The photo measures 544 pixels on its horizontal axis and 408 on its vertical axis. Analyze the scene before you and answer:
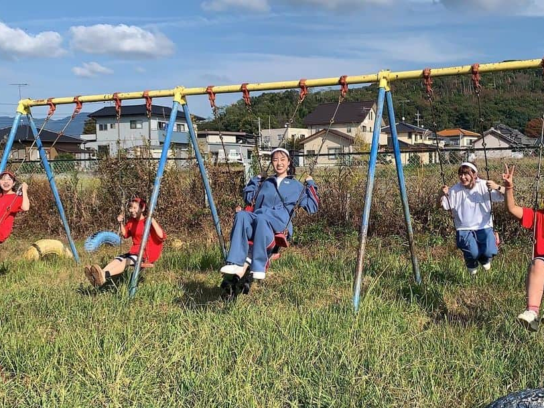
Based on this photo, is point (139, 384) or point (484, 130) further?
point (484, 130)

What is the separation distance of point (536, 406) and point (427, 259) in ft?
13.5

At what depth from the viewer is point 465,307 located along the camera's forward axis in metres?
4.35

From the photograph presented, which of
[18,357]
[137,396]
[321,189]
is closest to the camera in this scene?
[137,396]

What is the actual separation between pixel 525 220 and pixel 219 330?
7.66 ft

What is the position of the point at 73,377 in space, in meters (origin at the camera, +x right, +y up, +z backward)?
(-1.09, -0.95, -3.07)

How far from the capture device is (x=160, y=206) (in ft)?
28.1

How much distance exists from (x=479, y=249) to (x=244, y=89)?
266 cm

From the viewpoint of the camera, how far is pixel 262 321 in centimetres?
379

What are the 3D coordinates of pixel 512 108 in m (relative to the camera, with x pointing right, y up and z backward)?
(4.97, 1.96, -11.20)

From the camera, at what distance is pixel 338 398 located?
107 inches

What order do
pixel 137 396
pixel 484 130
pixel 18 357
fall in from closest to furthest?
pixel 137 396 < pixel 18 357 < pixel 484 130

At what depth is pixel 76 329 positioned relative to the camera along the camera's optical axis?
3.78 metres

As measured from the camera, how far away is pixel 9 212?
5.65m

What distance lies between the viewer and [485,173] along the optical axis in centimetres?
787

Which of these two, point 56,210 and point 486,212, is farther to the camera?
point 56,210

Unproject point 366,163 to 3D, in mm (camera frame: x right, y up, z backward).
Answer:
(1374, 582, -7933)

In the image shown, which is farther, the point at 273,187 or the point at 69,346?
the point at 273,187

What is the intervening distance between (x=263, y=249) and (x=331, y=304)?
682 millimetres

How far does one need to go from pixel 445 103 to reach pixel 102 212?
5566mm

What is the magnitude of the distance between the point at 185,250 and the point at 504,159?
444 centimetres

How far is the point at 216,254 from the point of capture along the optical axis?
21.2 feet

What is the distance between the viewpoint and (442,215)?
7021mm
